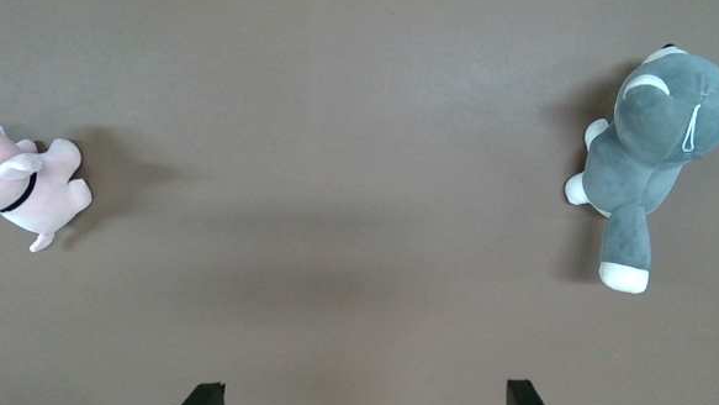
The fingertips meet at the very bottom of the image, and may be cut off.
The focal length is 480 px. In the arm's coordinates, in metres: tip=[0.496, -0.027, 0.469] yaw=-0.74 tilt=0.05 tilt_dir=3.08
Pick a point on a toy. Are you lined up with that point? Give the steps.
Toy: at (678, 108)
Where the gripper would land: (400, 205)
Error right in the image ≈ 0.276 m
Error up in the image ≈ 0.115 m
Image right, in the arm's axes = (cos(yaw), sin(yaw)) = (cos(-0.74), sin(-0.74)) = (0.738, -0.674)
Image up, in the arm's axes = (-sin(yaw), cos(yaw)) = (0.674, 0.738)
Move = error right · image right + error up · image up = 0.276 · (0.738, -0.674) + 0.115 · (0.674, 0.738) = (0.281, -0.101) m
New position = tip + move = (0.496, -0.027) + (0.281, -0.101) = (0.777, -0.128) m
Length of the move = √(0.281² + (-0.101)²) = 0.299 m
Lined up (within 0.02 m)? 0.299 ≥ 0.02, so no
